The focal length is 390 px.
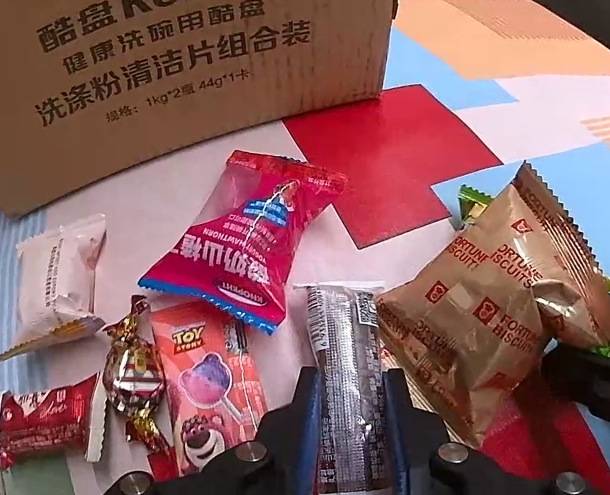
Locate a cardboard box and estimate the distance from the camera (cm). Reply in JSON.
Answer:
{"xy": [155, 31], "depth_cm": 13.9}

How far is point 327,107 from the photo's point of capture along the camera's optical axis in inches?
8.44

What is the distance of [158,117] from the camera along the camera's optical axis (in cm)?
17.5

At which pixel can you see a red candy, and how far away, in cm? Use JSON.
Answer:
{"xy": [45, 418], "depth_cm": 10.4}

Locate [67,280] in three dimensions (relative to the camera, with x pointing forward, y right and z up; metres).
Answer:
(0.130, -0.093, -0.011)

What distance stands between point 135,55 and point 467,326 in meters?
0.169

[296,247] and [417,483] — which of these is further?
[296,247]

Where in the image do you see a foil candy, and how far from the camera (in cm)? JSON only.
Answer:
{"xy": [133, 377], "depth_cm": 11.4}

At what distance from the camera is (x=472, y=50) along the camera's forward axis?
0.266 meters

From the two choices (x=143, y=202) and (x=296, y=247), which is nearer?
(x=296, y=247)

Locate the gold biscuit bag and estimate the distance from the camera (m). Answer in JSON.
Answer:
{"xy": [488, 314], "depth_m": 0.101}

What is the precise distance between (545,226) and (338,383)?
8.2cm

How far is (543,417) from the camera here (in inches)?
4.34

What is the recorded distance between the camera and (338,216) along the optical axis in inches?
6.58

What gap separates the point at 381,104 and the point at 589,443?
0.673 feet

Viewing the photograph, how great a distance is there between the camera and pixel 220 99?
18.1 centimetres

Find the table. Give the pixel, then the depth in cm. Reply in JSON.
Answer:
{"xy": [576, 107], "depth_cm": 22.4}

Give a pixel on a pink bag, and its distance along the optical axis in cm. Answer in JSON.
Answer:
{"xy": [243, 245], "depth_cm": 12.7}

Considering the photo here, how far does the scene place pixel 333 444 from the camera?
0.337ft

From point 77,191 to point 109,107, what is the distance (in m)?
0.057

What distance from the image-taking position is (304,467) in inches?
2.97

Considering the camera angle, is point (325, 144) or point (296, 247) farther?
point (325, 144)

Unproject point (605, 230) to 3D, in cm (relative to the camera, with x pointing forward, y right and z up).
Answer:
(15.7, 15.5, 1.3)
